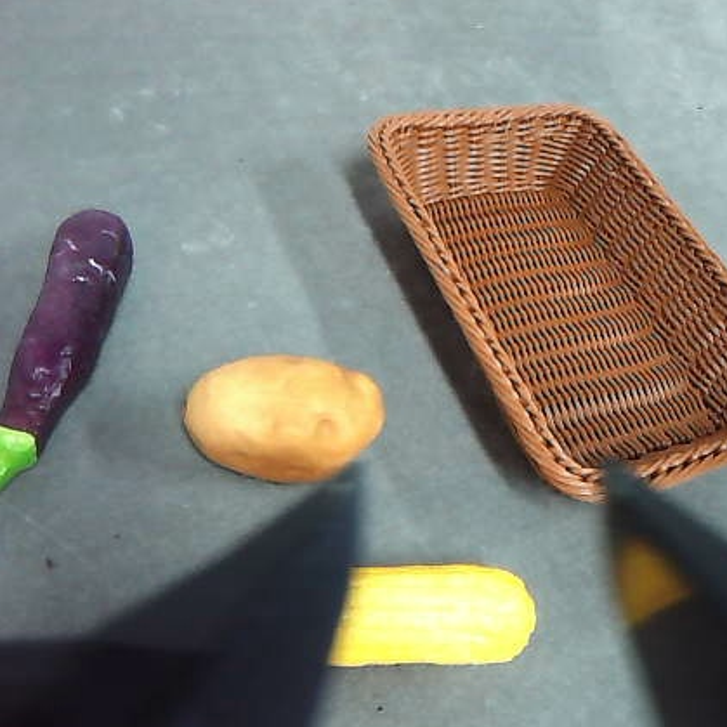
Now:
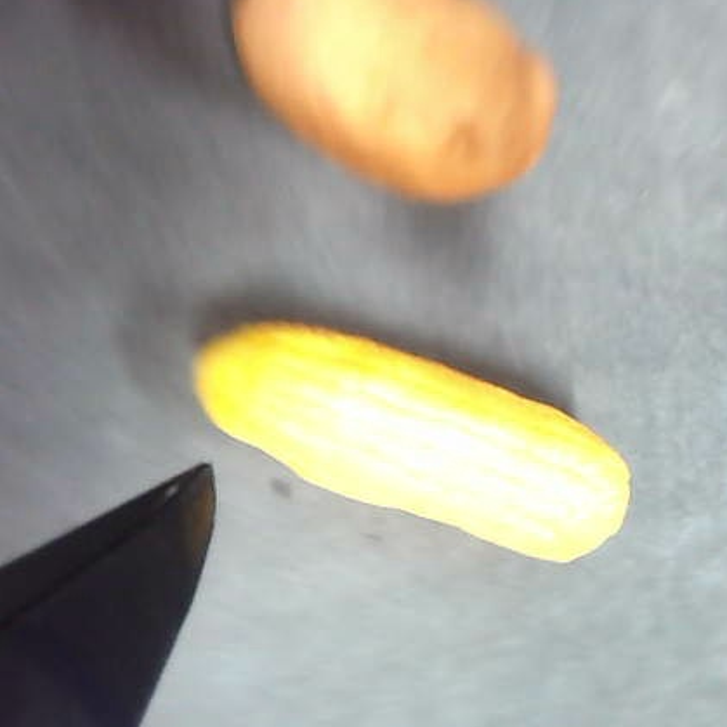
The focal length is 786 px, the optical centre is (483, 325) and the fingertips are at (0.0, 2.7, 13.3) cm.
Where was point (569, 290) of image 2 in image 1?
[455, 501]
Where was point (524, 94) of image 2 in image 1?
[354, 389]
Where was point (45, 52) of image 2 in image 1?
[88, 485]
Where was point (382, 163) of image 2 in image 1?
[285, 457]
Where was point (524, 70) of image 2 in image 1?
[349, 378]
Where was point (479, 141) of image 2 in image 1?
[335, 422]
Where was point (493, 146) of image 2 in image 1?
[345, 422]
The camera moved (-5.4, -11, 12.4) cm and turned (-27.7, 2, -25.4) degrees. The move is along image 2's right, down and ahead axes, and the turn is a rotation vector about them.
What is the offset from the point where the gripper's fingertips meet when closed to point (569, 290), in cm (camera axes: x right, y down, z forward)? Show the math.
Match in image 1: (455, 501)
Lens distortion: small
Corrected for the turn = (455, 501) rotated by (27.7, -2, 25.4) degrees = (439, 90)
Parallax in y = 90 - 290 = -200 px
Pixels from centre = 90 - 325 = -235 px
Depth = (focal length * move down - pixels from centre * move ahead) / parallax = (786 * (-11) - (-235) * 12.4) / (-200) = (-8646 - (-2914)) / (-200) = -5732 / (-200) = 28.7 cm
Right of the camera = (x - centre x) * depth / focal length = (569 - 483) * 28.7 / 786 = 3.1 cm
Down from the camera = (y - centre y) * depth / focal length = (290 - 325) * 28.7 / 786 = -1.3 cm
Offset = (right, down, depth) - fingertips = (3.1, -1.3, 28.7) - (0.0, 2.7, 13.3) = (3.1, -4.0, 15.4) cm
Is that point where the fingertips would close? no
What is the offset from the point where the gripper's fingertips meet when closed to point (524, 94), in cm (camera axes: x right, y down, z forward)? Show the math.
Match in image 1: (354, 389)
Lens distortion: small
Corrected for the turn = (354, 389) rotated by (27.7, -2, 25.4) degrees = (385, -75)
Parallax in y = -75 - 94 = -169 px
Pixels from centre = -75 - 325 = -400 px
Depth = (focal length * move down - pixels from centre * move ahead) / parallax = (786 * (-11) - (-400) * 12.4) / (-169) = (-8646 - (-4960)) / (-169) = -3686 / (-169) = 21.8 cm
Right of the camera = (x - centre x) * depth / focal length = (524 - 483) * 21.8 / 786 = 1.1 cm
Down from the camera = (y - centre y) * depth / focal length = (94 - 325) * 21.8 / 786 = -6.4 cm
Offset = (right, down, depth) - fingertips = (1.1, -6.4, 21.8) - (0.0, 2.7, 13.3) = (1.1, -9.1, 8.5) cm
Is that point where the fingertips would close? no
